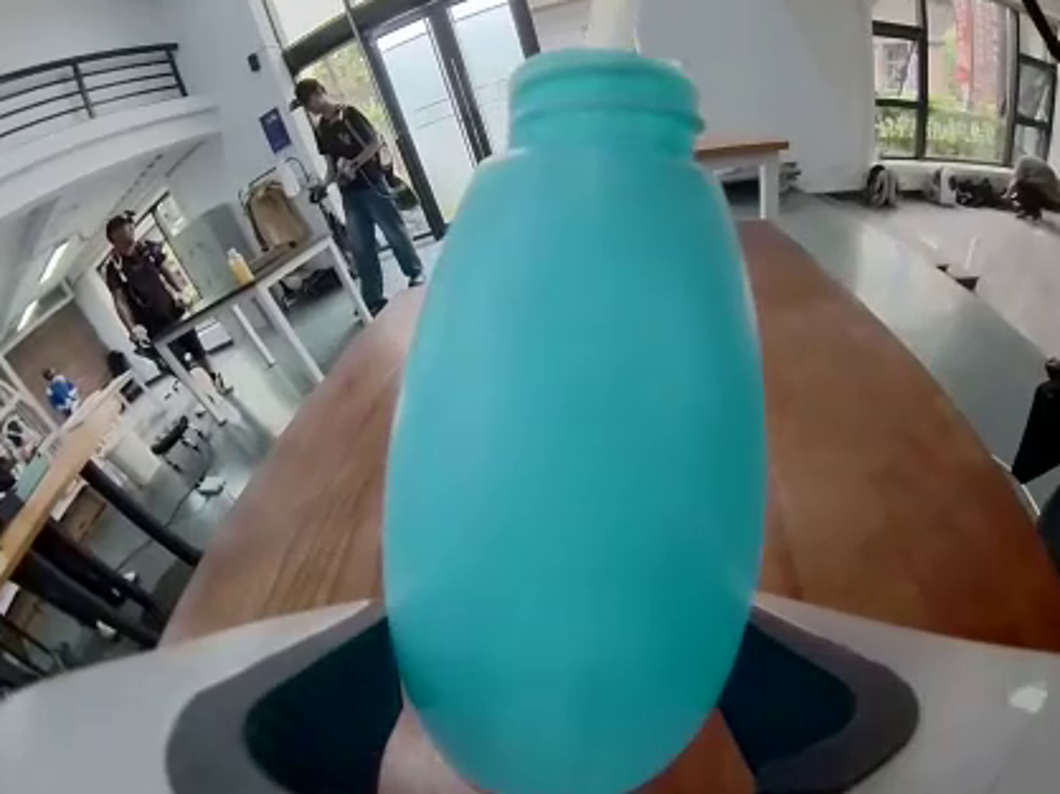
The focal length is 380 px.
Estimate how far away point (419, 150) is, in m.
3.48
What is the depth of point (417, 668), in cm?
6.2
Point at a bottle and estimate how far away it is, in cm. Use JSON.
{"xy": [579, 452], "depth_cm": 4.7}
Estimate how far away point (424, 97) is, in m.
3.10
